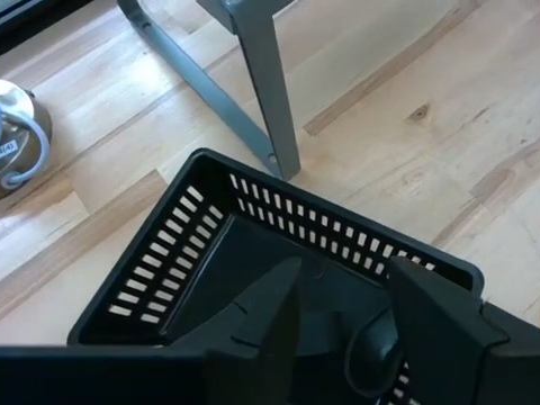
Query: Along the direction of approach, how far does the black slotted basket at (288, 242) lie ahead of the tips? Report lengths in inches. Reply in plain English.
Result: The forward offset of the black slotted basket at (288, 242) from the gripper's fingertips along the gripper's pointing direction is 4.1 inches.
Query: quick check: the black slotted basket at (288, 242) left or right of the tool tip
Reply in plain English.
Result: Relative to the gripper, the black slotted basket at (288, 242) is on the left.
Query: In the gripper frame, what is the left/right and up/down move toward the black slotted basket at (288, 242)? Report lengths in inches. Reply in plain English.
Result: Aligning the claw with the black slotted basket at (288, 242) in the end effector's frame takes 1.0 inches left and 1.6 inches down.
